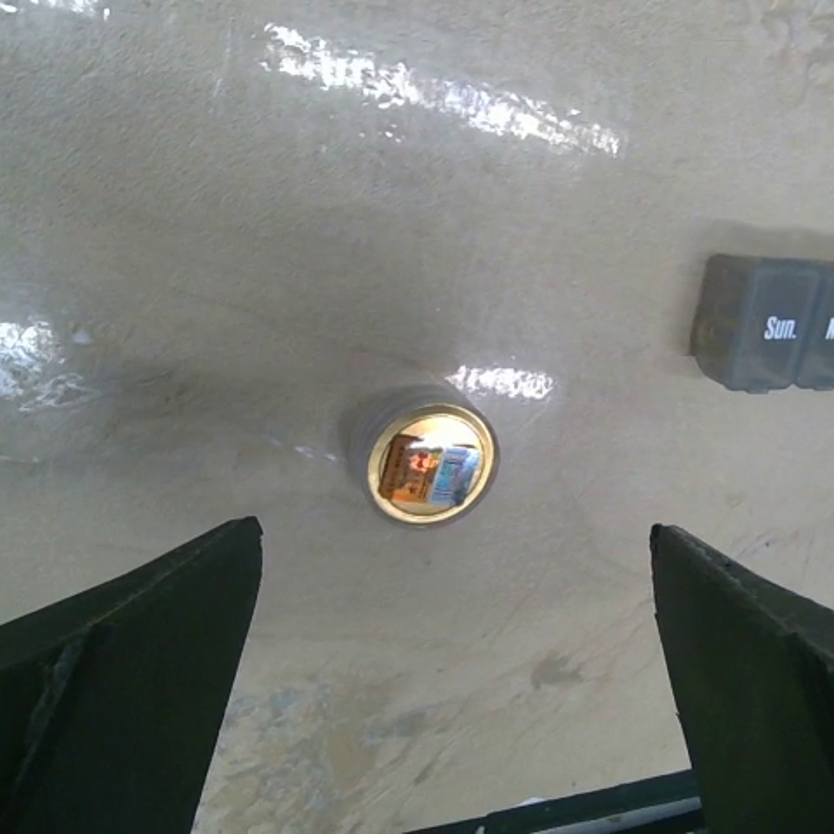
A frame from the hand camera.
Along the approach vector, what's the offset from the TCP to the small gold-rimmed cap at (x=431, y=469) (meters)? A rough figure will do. 0.03m
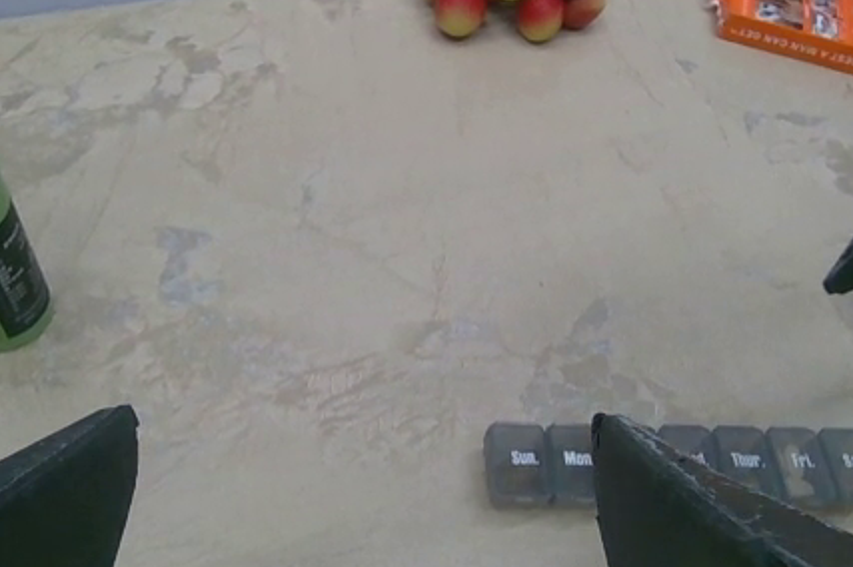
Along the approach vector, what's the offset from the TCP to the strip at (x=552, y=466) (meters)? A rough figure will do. 0.11m
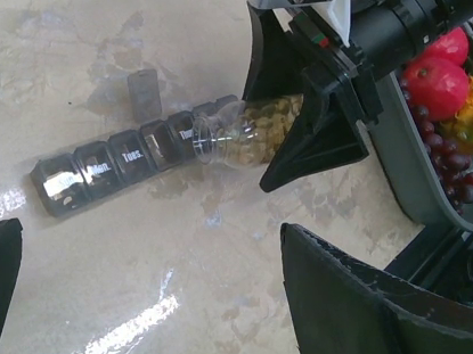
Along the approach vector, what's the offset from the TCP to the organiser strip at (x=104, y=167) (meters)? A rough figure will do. 0.12m
